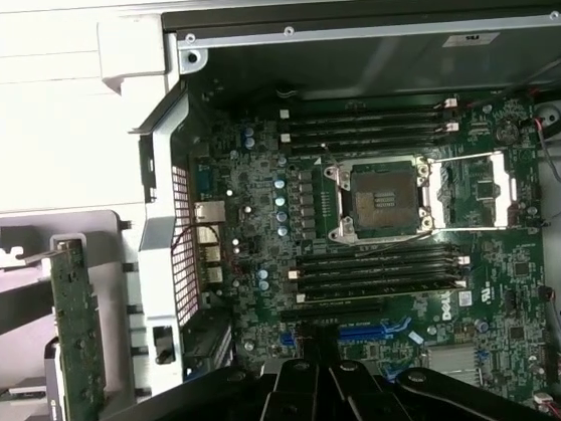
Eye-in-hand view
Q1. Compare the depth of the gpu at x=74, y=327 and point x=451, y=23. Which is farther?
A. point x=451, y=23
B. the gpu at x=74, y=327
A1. B

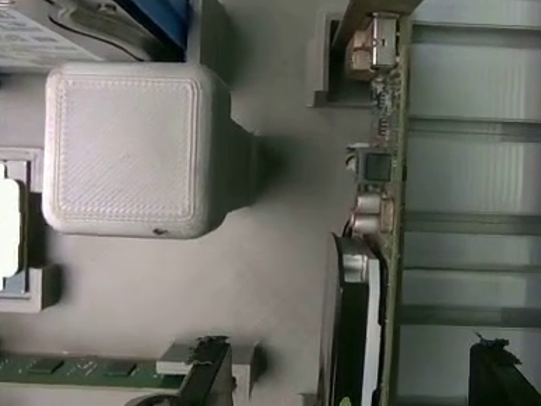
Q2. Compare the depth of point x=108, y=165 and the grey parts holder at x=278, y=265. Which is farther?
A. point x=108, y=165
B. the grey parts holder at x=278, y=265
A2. B

